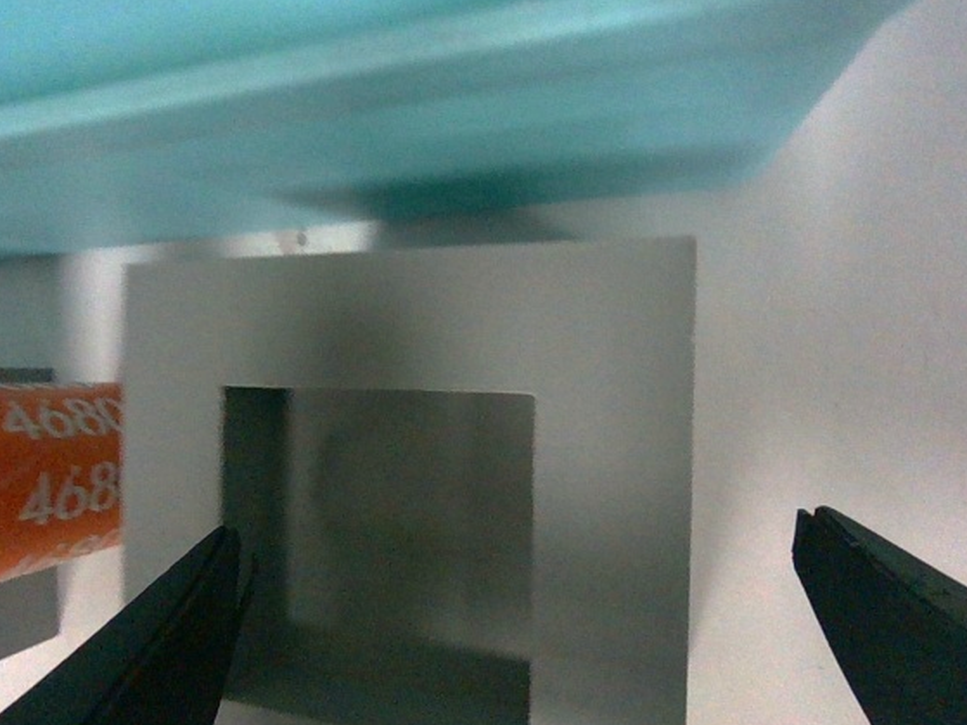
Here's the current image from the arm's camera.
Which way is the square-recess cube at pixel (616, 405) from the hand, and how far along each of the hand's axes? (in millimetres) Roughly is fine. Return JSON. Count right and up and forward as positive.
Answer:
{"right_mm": 17, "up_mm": 19, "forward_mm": 4}
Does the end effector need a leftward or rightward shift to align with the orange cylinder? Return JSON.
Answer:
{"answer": "left"}
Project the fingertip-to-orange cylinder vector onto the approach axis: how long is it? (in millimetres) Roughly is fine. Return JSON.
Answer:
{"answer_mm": 35}
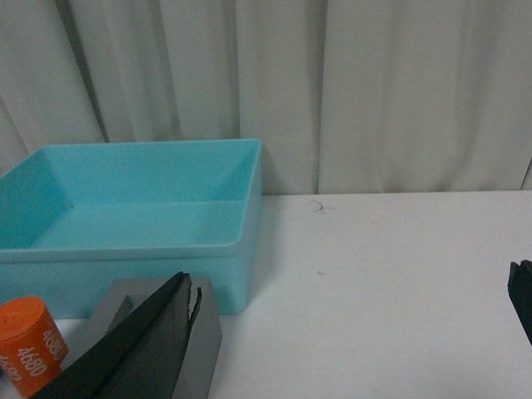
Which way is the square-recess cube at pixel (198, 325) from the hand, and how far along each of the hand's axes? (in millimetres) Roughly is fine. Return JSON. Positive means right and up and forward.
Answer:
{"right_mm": -94, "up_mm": -191, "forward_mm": 147}
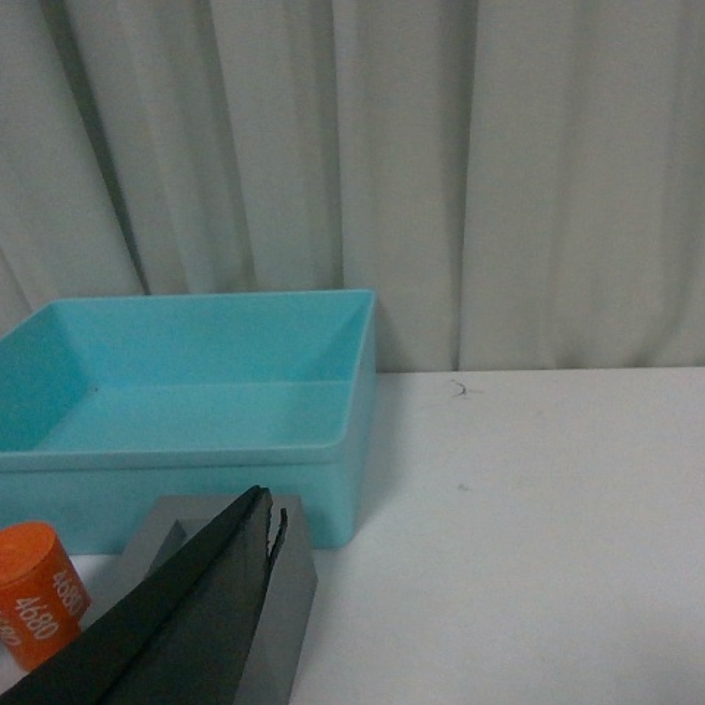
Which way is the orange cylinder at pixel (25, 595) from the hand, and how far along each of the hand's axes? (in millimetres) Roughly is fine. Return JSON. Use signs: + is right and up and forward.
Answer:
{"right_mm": -232, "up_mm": -199, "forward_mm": 132}
